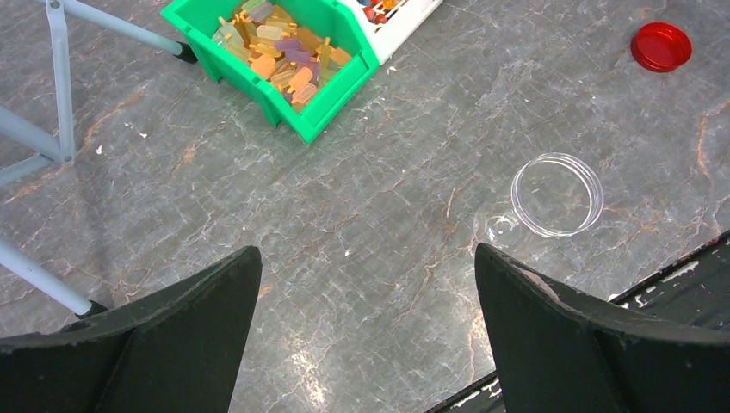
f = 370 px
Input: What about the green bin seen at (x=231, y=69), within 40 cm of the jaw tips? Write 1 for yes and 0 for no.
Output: 1
